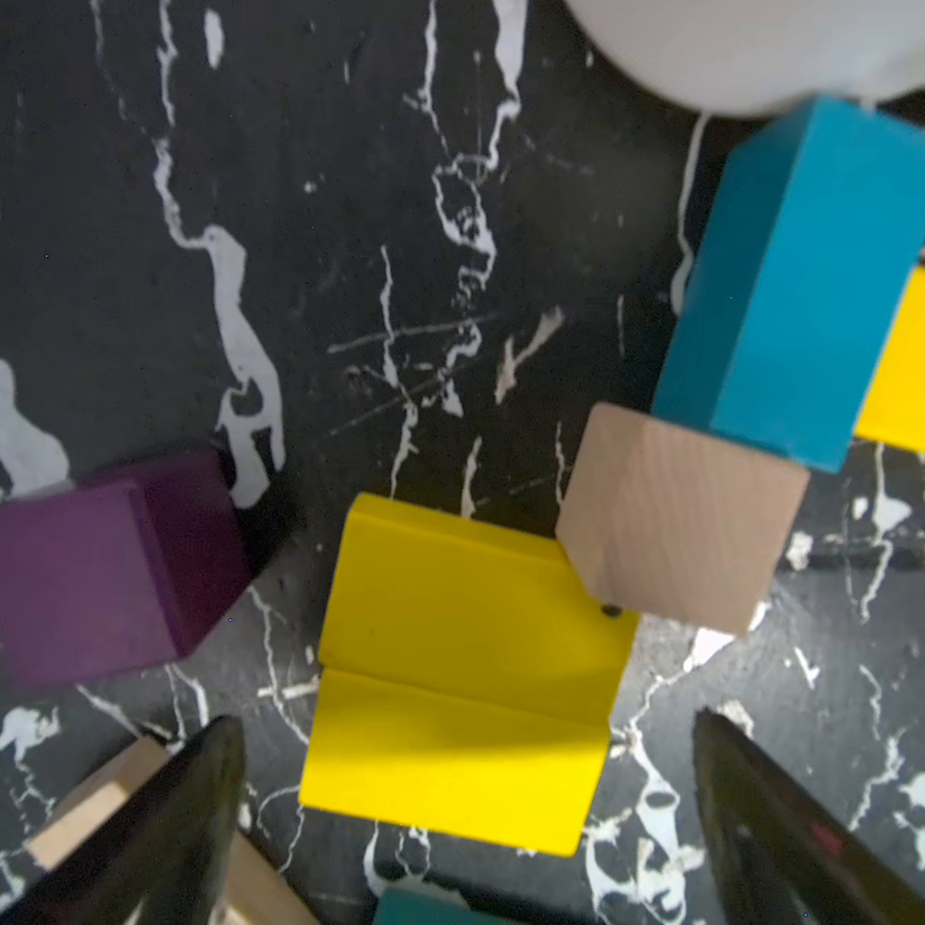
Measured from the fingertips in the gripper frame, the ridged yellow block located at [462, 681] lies 0.1 in to the left, 0.1 in up and 0.4 in forward.
